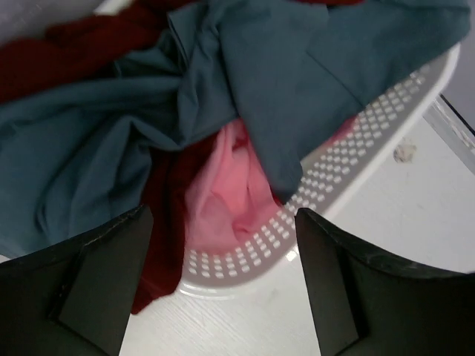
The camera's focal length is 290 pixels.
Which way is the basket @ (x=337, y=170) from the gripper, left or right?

That's right.

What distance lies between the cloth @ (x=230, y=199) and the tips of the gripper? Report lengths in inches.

5.1 in, roughly.

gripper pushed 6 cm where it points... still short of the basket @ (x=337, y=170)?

Yes

